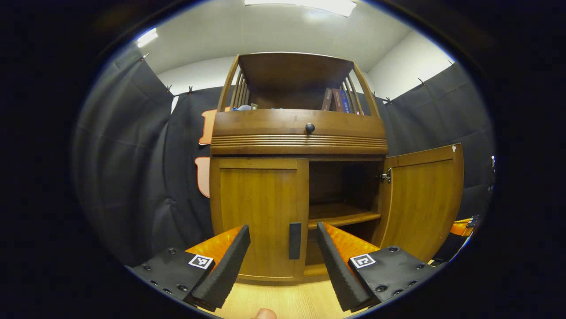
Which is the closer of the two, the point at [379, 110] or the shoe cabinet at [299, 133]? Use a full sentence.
Depth-wise, of the point at [379, 110] and the shoe cabinet at [299, 133], the nearer is the shoe cabinet at [299, 133].

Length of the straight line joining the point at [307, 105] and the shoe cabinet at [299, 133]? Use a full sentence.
The estimated distance from the shoe cabinet at [299, 133] to the point at [307, 105] is 57.2 centimeters.

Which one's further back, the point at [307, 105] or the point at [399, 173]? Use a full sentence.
Of the pair the point at [307, 105] and the point at [399, 173], the one farther out is the point at [307, 105].

